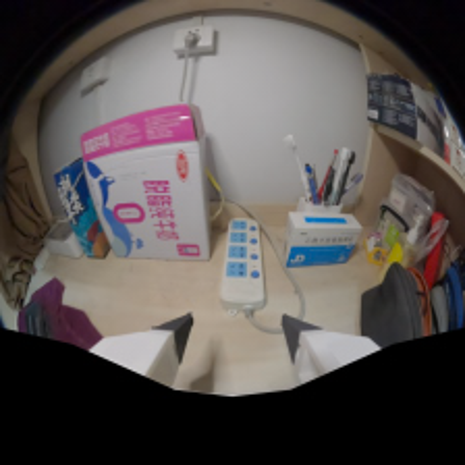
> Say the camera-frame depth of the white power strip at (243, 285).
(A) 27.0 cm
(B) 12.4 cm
A
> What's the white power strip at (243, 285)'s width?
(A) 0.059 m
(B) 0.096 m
A
